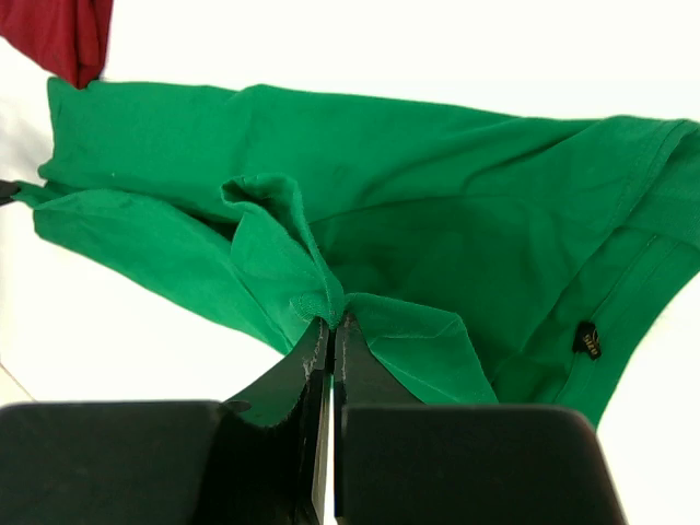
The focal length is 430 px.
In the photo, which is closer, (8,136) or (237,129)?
(237,129)

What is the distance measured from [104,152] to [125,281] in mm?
140

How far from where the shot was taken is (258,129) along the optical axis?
33.4 centimetres

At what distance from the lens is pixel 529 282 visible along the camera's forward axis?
25.0cm

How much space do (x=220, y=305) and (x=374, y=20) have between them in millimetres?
252

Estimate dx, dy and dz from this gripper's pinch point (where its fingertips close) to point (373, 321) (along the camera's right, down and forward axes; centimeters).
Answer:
(1.3, 0.2, 1.4)

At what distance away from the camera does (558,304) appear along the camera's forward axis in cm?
24.3

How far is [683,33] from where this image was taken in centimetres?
19.7

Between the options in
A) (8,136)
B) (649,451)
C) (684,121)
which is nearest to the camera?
(684,121)

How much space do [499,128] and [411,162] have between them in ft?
0.18

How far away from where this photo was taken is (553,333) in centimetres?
24.7

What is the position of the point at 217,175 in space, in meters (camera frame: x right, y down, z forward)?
(-0.115, -0.077, 0.366)

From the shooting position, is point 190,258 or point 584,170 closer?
point 584,170

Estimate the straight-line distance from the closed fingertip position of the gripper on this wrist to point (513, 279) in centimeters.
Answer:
14.7

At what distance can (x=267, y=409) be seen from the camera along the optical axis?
0.07 m

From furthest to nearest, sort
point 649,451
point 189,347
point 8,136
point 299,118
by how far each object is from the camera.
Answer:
point 8,136, point 189,347, point 299,118, point 649,451

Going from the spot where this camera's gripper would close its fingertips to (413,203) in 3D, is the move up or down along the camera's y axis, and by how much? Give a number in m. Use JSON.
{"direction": "up", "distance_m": 0.059}

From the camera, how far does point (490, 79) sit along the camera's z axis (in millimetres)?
244

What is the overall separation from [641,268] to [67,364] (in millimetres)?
672

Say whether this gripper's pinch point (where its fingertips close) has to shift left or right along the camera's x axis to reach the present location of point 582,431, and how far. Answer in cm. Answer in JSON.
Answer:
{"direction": "right", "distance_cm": 2.3}

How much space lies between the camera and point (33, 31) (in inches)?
17.63

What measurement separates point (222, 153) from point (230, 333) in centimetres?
15.9

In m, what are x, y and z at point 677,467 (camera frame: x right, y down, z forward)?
(0.171, 0.106, 0.224)

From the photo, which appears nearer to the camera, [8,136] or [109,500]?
[109,500]

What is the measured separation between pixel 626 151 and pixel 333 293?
170 mm

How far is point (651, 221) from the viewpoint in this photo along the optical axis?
213 millimetres

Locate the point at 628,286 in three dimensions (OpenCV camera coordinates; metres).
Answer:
(0.143, 0.010, 0.221)
